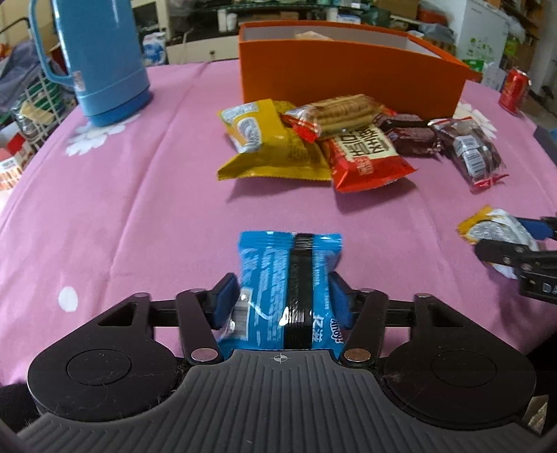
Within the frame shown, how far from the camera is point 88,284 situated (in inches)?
6.30

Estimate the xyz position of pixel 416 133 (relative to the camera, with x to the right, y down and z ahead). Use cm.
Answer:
(14.1, -9.1, 24.0)

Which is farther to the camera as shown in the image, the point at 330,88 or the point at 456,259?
the point at 330,88

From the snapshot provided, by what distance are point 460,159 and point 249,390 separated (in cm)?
29.6

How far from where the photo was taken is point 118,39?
0.816 feet

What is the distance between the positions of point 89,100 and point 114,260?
281mm

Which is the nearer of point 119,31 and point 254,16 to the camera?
point 119,31

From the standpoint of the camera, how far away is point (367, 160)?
20.2 centimetres

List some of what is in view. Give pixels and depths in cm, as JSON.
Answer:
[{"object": "blue thermos", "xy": [101, 62], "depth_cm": 24.9}, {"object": "pink tablecloth", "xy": [139, 209], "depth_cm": 20.9}, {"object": "orange box", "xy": [348, 73], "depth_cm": 23.6}]

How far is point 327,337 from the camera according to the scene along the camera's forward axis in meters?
0.11

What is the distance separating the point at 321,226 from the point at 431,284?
95 mm

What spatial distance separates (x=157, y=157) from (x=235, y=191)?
113 millimetres

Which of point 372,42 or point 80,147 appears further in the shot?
point 372,42

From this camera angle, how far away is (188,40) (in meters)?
1.19

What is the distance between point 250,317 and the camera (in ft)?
0.40

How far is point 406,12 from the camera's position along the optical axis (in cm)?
117.6

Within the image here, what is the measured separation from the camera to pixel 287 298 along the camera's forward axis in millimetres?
127

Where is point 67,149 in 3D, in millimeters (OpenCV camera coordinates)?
(-339, -109, 290)
